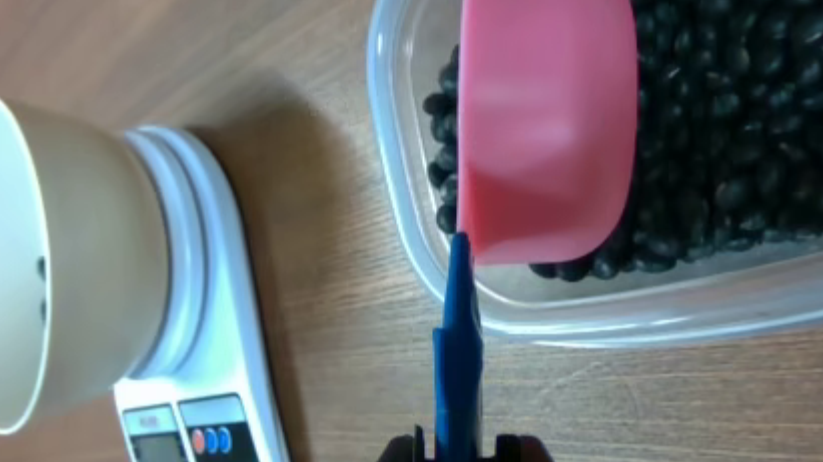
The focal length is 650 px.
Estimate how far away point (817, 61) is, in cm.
15.7
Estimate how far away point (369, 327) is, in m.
0.298
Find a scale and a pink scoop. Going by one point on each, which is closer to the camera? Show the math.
Scale: at (199, 415), depth ≈ 35.2 cm
Pink scoop: at (549, 29), depth ≈ 12.6 cm
Compare the depths: 12.6 < 35.2
Closer to the camera: pink scoop
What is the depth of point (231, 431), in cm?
33.6
